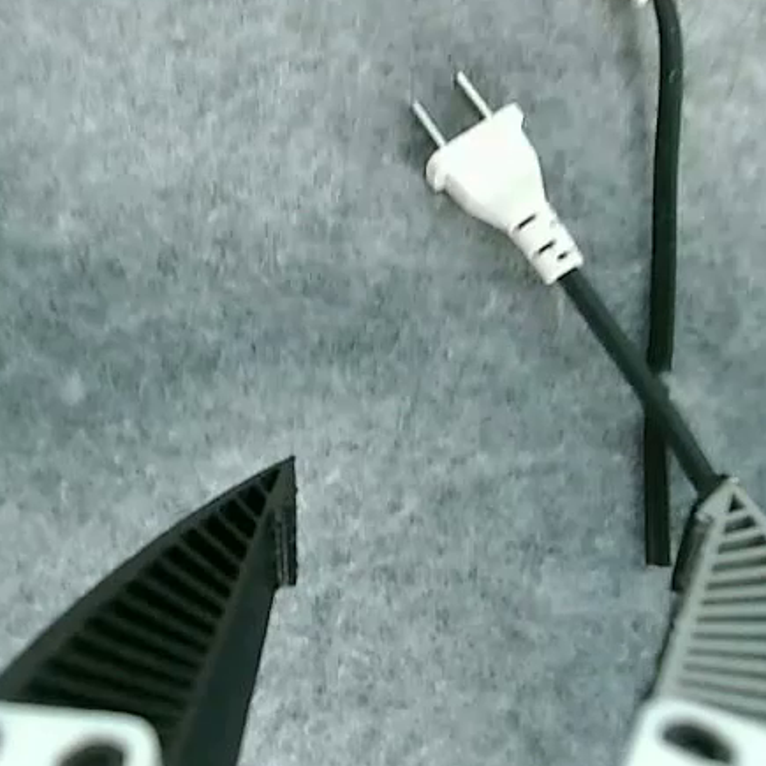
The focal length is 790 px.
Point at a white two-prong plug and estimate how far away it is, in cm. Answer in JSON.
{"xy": [485, 168], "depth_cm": 17.6}
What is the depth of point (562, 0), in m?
0.194
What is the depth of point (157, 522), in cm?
17.8
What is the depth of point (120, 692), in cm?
8.4
